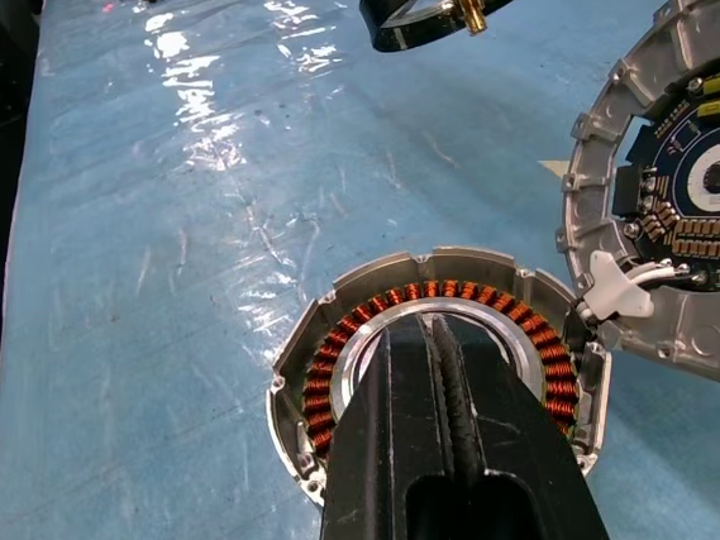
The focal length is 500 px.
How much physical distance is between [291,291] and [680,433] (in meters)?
0.151

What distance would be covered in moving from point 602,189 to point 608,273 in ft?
0.084

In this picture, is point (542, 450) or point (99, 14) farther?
point (99, 14)

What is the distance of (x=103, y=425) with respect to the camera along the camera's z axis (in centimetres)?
18.7

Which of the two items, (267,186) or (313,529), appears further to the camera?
(267,186)

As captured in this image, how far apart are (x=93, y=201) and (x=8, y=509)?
0.624 ft

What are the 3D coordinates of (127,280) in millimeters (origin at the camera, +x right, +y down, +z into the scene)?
(-114, 5, 247)

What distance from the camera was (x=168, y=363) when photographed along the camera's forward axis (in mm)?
202

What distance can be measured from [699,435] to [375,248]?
0.140 meters

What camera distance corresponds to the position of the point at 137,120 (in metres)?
0.383

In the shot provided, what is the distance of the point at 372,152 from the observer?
0.289 meters

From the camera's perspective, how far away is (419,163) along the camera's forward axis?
0.272 metres

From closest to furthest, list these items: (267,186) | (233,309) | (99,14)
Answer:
1. (233,309)
2. (267,186)
3. (99,14)

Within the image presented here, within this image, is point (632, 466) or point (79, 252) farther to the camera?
point (79, 252)

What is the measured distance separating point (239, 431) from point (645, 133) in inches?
6.19

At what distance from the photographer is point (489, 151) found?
267 mm

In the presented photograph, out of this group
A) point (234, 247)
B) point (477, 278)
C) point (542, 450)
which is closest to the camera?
point (542, 450)

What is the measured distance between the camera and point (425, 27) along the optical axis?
203 millimetres

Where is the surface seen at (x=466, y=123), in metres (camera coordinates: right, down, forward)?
(0.062, -0.085, 0.292)

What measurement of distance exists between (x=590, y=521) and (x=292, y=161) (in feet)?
0.880

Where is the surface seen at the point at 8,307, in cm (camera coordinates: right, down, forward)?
(-17.8, 1.9, 25.4)

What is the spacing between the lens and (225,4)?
1.820 ft

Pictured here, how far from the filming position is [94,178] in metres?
0.330
